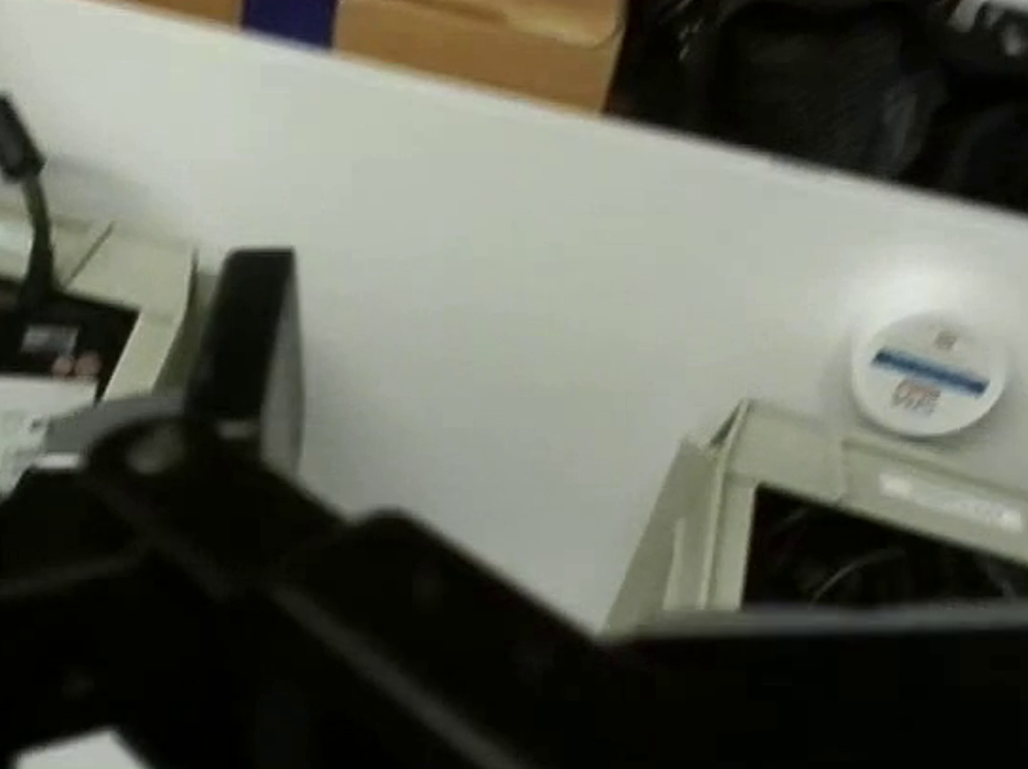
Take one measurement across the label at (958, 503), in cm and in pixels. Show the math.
Actual span ≈ 5.9 cm
Opposite edges: (881, 480), (1025, 523)
Apparent span = √((1025 − 881)² + (523 − 480)²) = 150 px
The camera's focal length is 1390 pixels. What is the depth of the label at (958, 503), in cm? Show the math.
Distance = focal length × actual span / apparent span = 1390 × 5.9 / 150 = 54.7 cm
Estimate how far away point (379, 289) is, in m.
0.64
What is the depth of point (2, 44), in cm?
61.4
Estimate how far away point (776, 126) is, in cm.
77.8
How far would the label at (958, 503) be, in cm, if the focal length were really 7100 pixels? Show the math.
Distance = focal length × actual span / apparent span = 7100 × 5.9 / 150 = 279.3 cm
